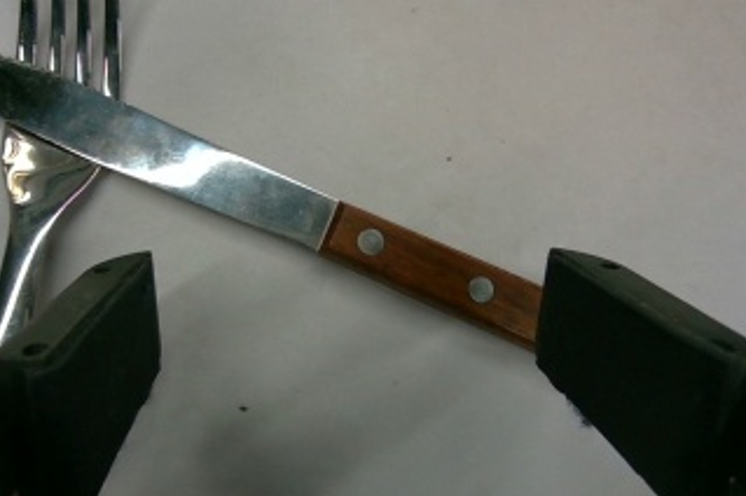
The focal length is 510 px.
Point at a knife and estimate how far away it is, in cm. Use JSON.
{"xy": [87, 122], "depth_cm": 11.6}
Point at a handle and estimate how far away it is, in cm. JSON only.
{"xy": [445, 277], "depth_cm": 11.2}
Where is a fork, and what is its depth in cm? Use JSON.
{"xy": [47, 176], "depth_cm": 11.5}
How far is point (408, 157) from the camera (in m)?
0.127
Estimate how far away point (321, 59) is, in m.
0.128
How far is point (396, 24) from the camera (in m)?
0.131
